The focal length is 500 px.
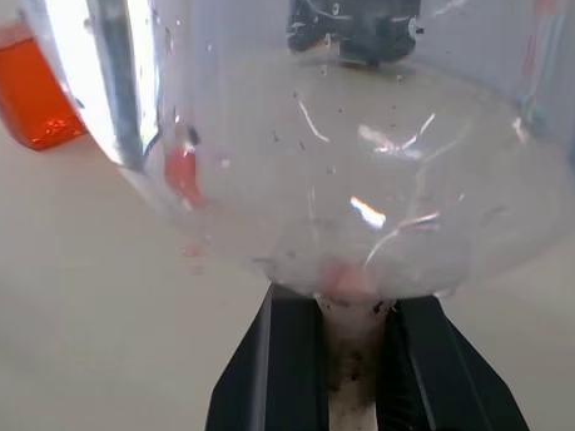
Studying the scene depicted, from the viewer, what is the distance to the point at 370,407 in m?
0.08

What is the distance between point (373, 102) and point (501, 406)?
43mm

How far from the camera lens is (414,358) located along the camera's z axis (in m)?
0.07

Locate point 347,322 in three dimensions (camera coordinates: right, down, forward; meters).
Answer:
(0.009, 0.016, 0.072)

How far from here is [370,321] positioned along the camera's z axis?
7.3 centimetres

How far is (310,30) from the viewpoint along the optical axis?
89 millimetres

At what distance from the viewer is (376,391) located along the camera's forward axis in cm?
7.7

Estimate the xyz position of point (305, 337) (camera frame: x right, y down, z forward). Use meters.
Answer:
(0.002, 0.017, 0.067)

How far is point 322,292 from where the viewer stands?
0.07 meters

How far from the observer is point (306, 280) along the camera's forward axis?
0.203ft

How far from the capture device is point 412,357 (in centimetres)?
6.5

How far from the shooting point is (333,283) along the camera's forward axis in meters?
0.06

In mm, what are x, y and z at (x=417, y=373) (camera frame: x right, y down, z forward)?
(17, 21, 63)
